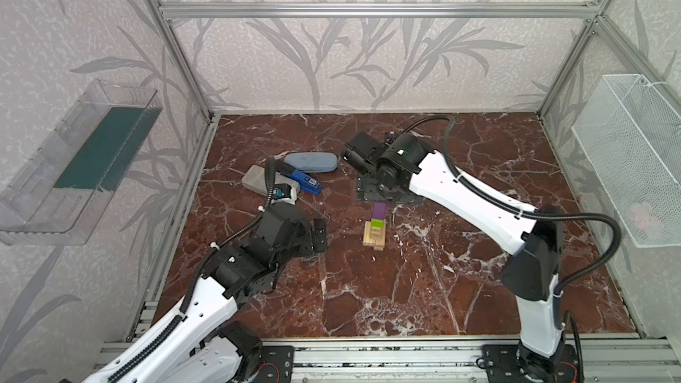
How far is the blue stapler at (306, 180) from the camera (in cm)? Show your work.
Physical size ≈ 10.3 cm
Opposite edges: (294, 168), (319, 193)
Size in pixels = √((319 − 294)² + (193 − 168)²) = 35 px
Focal length ≈ 350 px
Distance = focal length × physical size ÷ size in pixels = 350 × 10.3 ÷ 35 = 103.0 cm
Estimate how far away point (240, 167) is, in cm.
109.5
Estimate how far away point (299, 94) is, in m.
1.230
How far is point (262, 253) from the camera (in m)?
0.574
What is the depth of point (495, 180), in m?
1.066
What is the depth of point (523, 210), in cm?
48.6
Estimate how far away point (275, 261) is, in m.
0.590
